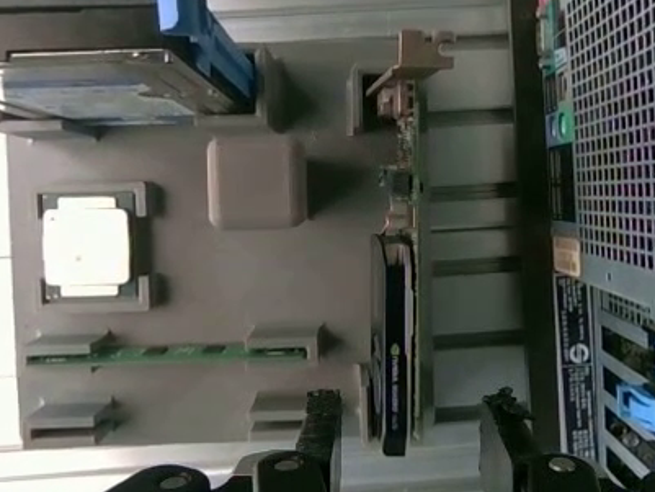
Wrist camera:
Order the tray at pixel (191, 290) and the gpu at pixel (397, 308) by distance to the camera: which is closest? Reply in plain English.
The gpu is the nearer one.
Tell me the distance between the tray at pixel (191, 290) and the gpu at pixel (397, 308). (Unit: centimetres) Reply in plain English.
Approximately 12.8 centimeters.
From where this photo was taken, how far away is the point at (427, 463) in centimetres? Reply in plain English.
Looks like 35.0 centimeters.
